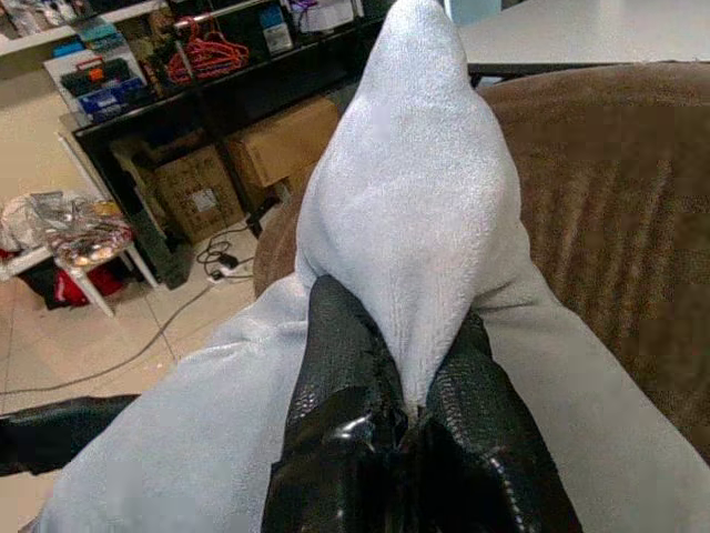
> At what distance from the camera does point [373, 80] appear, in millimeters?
103 mm
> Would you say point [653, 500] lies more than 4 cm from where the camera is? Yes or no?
Yes
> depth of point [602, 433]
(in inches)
3.8 in
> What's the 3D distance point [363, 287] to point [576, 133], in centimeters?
51.9 cm
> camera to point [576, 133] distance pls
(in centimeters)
50.5 cm
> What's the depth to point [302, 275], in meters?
0.120 m
